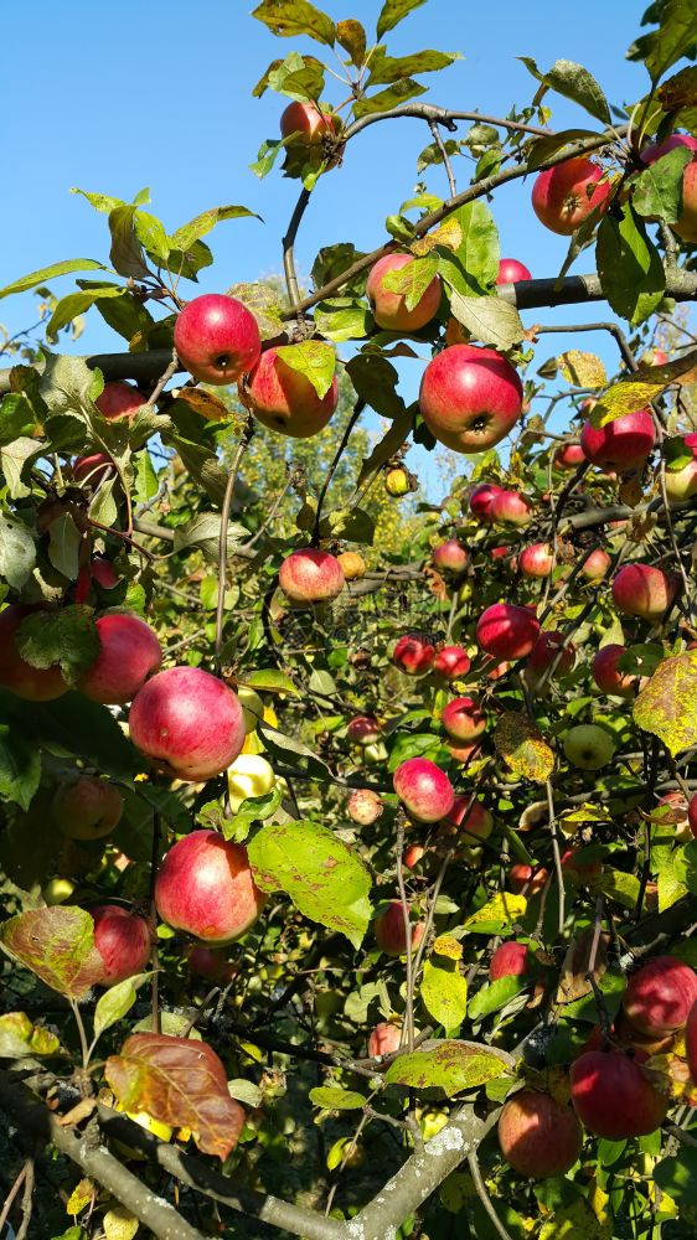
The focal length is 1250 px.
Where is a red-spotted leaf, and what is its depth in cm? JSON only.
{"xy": [177, 1088], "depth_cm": 65.6}
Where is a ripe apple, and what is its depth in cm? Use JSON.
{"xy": [187, 723], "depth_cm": 75.7}
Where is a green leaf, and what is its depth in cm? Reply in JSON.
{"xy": [448, 1067], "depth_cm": 78.5}
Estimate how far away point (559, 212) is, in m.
1.037
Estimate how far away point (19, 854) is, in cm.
103.9
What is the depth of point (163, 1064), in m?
0.670
